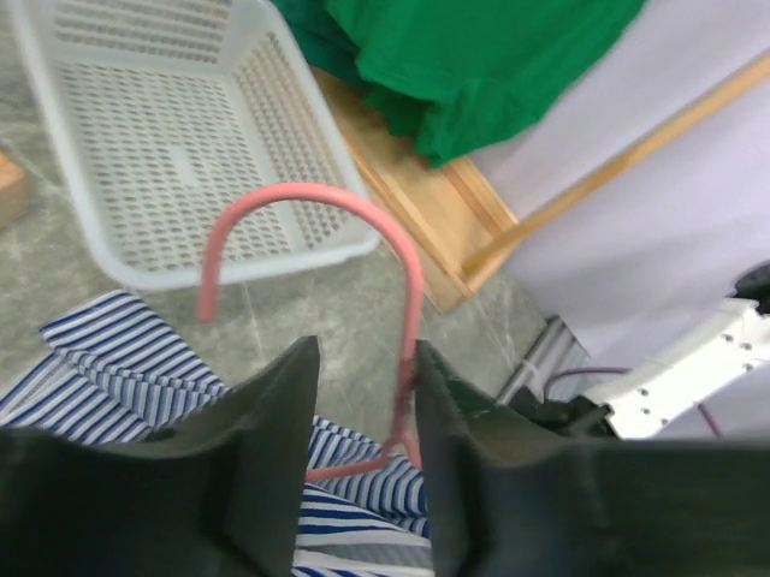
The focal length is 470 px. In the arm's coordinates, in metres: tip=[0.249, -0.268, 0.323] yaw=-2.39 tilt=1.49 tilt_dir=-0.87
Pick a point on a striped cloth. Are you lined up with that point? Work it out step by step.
Striped cloth: at (118, 375)
Going straight down, the gripper lands at: (148, 494)
Offset right in the image ~ -0.049 m
Offset up in the image ~ 0.080 m
Image right, in the arm's axes = (cos(yaw), sin(yaw)) = (cos(-2.39), sin(-2.39)) = (-0.731, -0.683)
Image up, in the arm's axes = (-sin(yaw), cos(yaw)) = (0.683, -0.731)
Move = offset right * image right + offset up * image up = -0.049 * (-0.731, -0.683) + 0.080 * (0.683, -0.731) = (0.090, -0.025) m
Target = tip + move = (0.249, -0.268) + (0.090, -0.025) = (0.339, -0.293) m
Length of the move = sqrt(0.090**2 + (-0.025)**2) = 0.093 m
Lined up (within 0.02 m)? 0.093 >= 0.02, so no
